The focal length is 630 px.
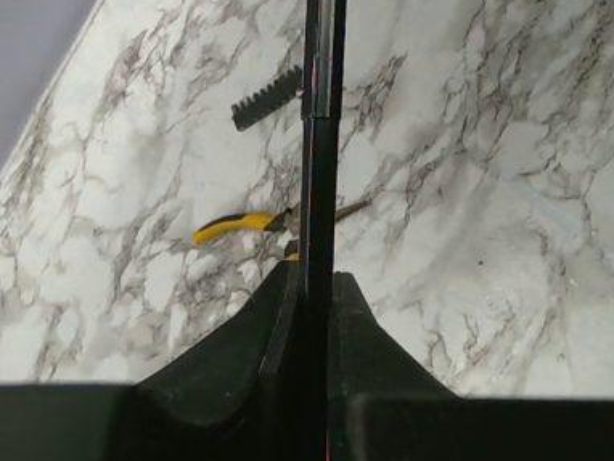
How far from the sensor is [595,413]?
0.032m

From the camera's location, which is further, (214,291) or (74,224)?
(74,224)

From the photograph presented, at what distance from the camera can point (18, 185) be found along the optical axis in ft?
2.270

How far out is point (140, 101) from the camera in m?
0.619

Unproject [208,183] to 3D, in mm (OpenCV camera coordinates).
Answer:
(-88, -42, 571)

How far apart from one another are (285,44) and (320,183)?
474 millimetres

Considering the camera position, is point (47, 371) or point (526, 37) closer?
point (526, 37)

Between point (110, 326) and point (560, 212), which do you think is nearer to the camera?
point (560, 212)

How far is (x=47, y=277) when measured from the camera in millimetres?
657

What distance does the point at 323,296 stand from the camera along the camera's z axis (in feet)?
0.387

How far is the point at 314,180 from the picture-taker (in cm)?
9.7

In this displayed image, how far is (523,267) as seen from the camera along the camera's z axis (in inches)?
17.14

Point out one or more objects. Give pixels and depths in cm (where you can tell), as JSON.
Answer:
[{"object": "shaft", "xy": [322, 55]}, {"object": "marble table", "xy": [592, 135], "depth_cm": 42.0}]

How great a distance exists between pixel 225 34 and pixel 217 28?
1.2cm

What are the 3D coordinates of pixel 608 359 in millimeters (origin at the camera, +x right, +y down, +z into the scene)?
(198, 84, 405)

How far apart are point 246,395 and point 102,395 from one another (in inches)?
1.66

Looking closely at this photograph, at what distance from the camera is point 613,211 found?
410 mm

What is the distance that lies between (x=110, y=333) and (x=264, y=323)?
0.542m
